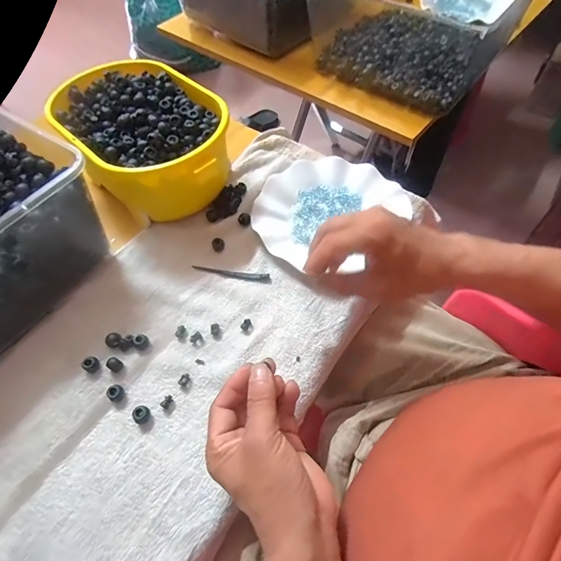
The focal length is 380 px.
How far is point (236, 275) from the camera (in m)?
0.435
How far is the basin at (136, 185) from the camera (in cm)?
48.8
